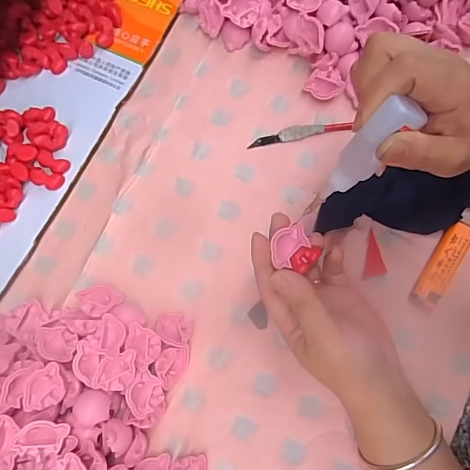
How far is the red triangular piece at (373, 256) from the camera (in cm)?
35.2
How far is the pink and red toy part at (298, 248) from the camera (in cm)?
28.4
